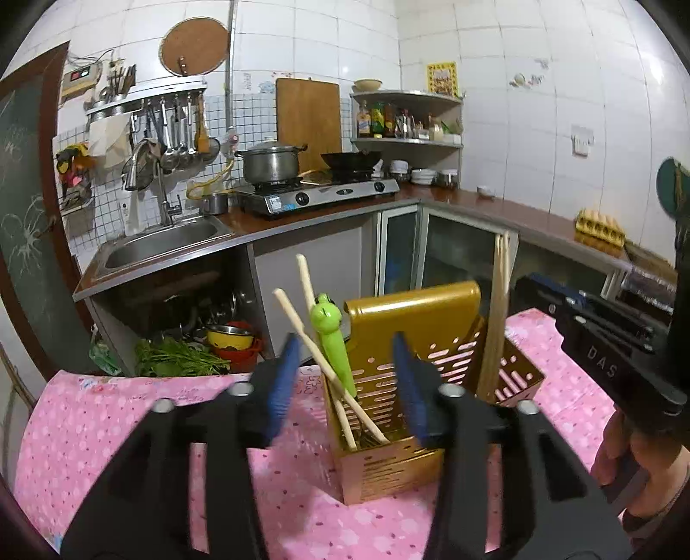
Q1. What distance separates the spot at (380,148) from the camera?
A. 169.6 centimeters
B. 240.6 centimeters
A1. A.

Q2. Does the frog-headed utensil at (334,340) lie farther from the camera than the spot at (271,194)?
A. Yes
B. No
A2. B.

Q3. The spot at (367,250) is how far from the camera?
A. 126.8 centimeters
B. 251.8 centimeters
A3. A.

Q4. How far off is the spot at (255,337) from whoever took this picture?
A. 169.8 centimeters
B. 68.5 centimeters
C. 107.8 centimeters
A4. C.

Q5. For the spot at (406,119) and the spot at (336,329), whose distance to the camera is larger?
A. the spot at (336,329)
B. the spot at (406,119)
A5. B.

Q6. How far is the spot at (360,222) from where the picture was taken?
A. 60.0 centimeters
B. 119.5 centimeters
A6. B.

